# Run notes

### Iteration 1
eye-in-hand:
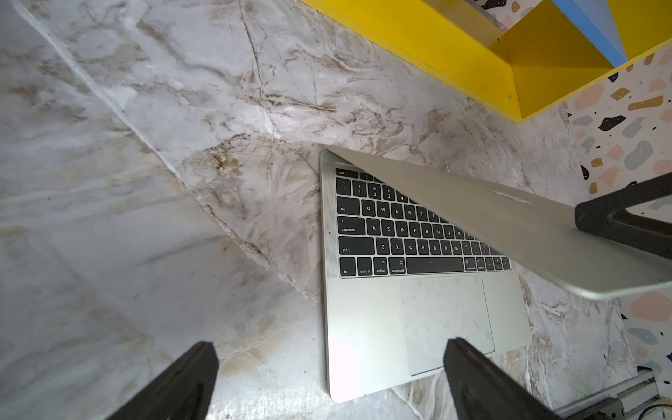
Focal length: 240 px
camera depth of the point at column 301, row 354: 0.188 metres
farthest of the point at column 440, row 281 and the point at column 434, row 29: the point at column 434, row 29

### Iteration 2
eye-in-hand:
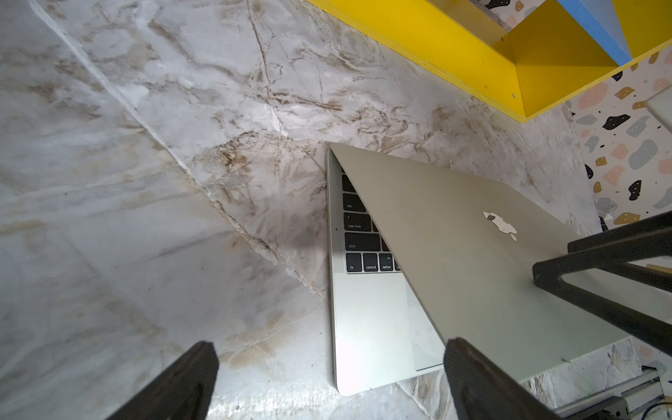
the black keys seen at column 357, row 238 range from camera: 0.230 metres
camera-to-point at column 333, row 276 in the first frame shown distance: 0.212 metres
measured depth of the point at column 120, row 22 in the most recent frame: 0.181 metres

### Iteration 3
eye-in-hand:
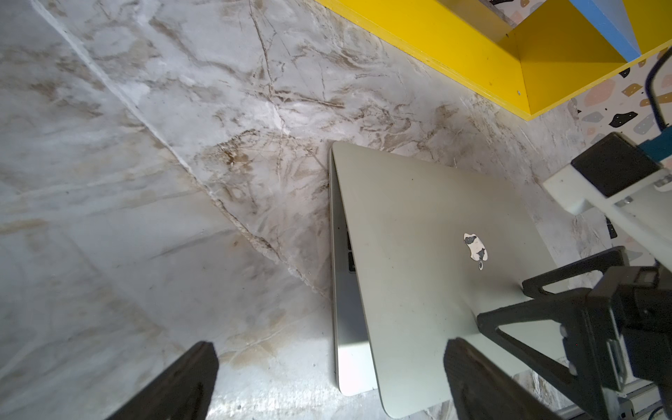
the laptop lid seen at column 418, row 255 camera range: 0.206 metres
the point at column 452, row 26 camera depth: 0.373 metres
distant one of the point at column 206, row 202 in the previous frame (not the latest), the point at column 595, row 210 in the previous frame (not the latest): the point at column 595, row 210 in the previous frame (not the latest)
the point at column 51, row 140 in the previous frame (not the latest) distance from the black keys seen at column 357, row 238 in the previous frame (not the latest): 0.227 metres

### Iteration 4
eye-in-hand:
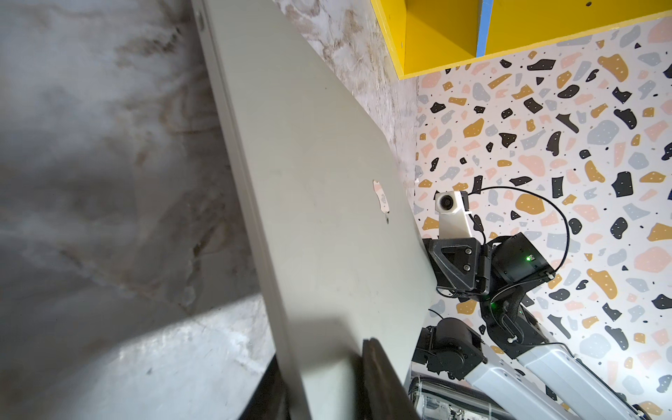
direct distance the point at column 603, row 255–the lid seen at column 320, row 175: 0.825 metres
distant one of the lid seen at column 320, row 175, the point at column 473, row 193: the point at column 473, row 193
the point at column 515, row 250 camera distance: 0.356 metres

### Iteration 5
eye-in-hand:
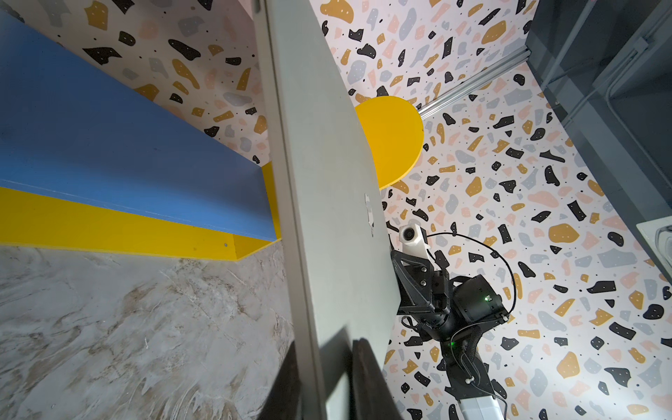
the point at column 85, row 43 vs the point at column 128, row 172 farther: the point at column 85, row 43
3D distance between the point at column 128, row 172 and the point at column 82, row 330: 0.213 metres
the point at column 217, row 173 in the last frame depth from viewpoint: 0.465 metres
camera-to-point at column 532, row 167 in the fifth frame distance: 0.666 metres

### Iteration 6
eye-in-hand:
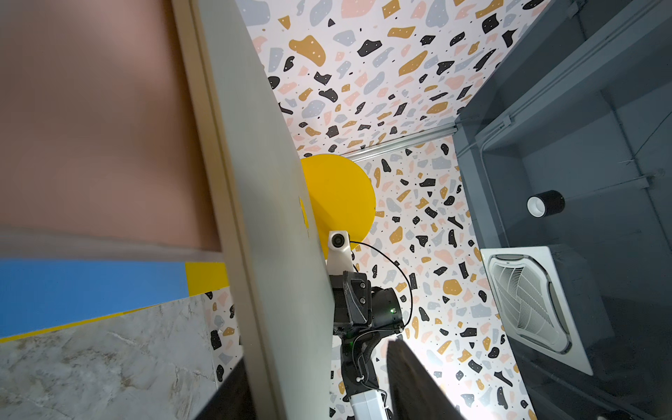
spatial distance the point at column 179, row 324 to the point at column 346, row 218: 0.508 metres
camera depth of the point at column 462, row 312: 0.761 metres
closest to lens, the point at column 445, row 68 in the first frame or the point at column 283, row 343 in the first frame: the point at column 283, row 343 in the first frame
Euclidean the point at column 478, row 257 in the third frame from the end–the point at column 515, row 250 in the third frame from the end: 0.075 metres
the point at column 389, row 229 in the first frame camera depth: 0.252 metres
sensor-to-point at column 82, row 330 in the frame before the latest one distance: 0.322 metres
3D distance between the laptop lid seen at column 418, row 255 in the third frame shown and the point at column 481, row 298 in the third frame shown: 0.077 metres
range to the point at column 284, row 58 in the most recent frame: 0.374 metres
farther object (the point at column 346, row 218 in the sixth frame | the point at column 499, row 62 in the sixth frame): the point at column 499, row 62 in the sixth frame
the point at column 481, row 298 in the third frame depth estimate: 0.221 metres
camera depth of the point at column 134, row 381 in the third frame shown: 0.141 metres
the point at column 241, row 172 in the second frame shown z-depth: 0.197 metres
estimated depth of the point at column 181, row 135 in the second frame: 0.183 metres
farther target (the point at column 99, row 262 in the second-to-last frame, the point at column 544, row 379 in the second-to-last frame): the point at column 544, row 379 in the second-to-last frame
